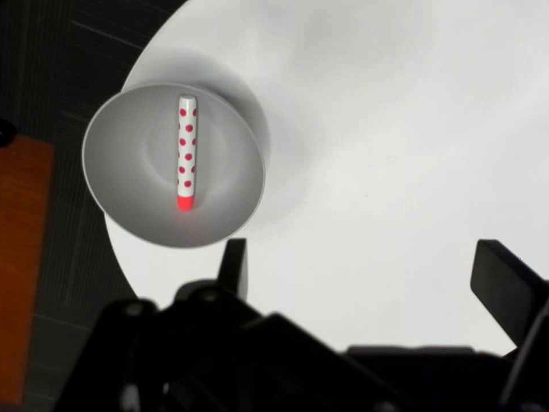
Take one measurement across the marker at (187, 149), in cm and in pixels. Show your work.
Physical size ≈ 12.6 cm
Endpoints: (186, 211), (188, 95)
Apparent size = sqrt((188 - 186)^2 + (211 - 95)^2) = 116 px
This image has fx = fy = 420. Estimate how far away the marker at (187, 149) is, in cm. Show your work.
Distance = focal length * physical size / apparent size = 420 * 12.6 / 116 = 45.6 cm
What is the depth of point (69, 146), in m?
1.23
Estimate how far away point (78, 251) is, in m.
1.39
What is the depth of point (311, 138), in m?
0.45
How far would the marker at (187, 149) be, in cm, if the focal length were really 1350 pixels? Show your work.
Distance = focal length * physical size / apparent size = 1350 * 12.6 / 116 = 146.6 cm
